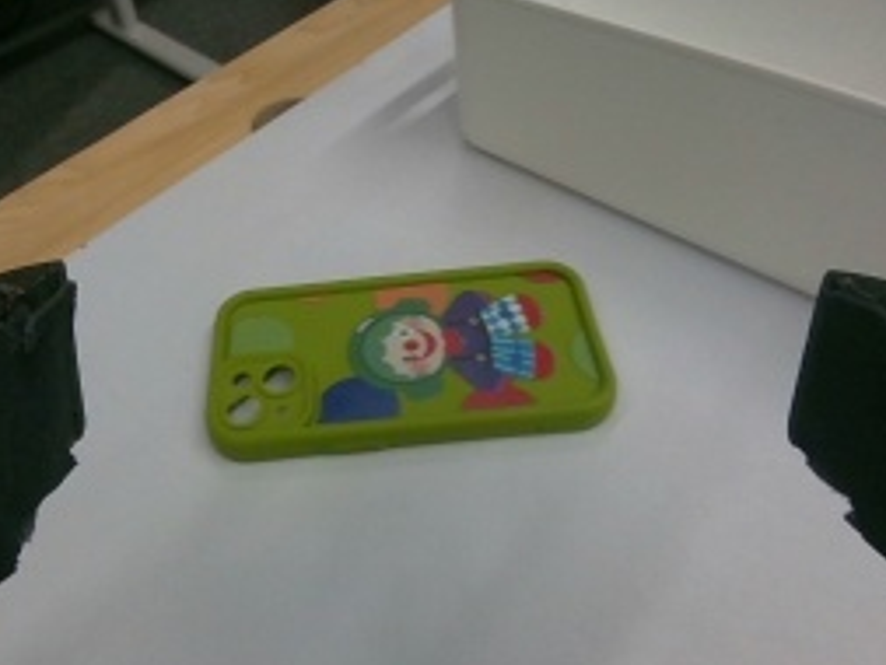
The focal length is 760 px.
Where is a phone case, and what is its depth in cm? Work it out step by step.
Position in the image: (365, 365)
Opposite edges: (210, 379), (600, 341)
Apparent span = sqrt((600 - 210)^2 + (379 - 341)^2) = 392 px
Actual span ≈ 14.9 cm
Depth = focal length * actual span / apparent span = 760 * 14.9 / 392 = 28.9 cm
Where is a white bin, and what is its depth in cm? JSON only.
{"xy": [835, 113], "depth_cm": 25.1}
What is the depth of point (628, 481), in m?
0.260
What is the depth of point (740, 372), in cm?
28.6
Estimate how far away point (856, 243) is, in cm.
27.4
